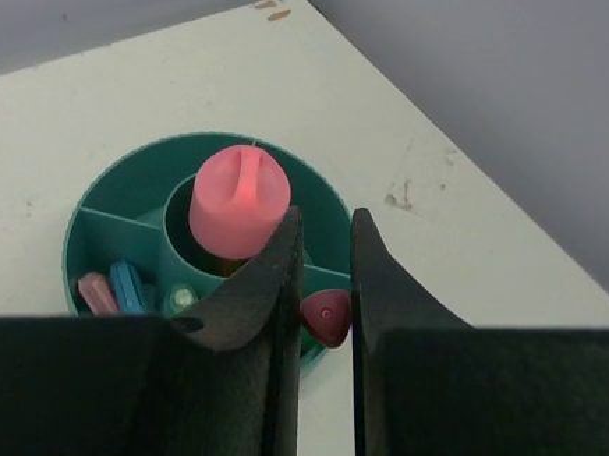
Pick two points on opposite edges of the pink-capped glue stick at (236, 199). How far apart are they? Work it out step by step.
Actual span ≈ 5.1 cm
Endpoints: (206, 251), (265, 151)
Span in the image = sqrt((265 - 206)^2 + (251 - 151)^2) = 116 px
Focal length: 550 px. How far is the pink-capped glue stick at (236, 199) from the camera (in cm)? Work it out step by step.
Depth = focal length * actual span / span in the image = 550 * 5.1 / 116 = 24.2 cm
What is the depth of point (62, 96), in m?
0.416
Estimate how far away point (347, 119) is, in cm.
49.6
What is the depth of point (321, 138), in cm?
47.2
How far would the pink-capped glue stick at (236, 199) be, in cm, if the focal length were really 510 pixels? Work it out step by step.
Depth = focal length * actual span / span in the image = 510 * 5.1 / 116 = 22.4 cm
